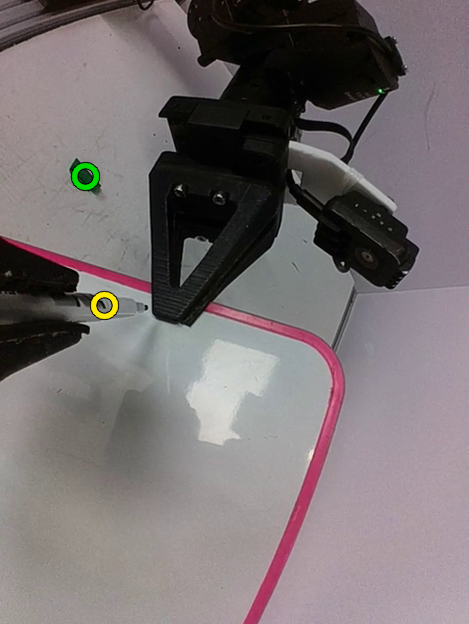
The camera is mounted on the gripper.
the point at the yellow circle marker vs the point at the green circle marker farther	The point at the green circle marker.
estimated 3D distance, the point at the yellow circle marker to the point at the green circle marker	11 in.
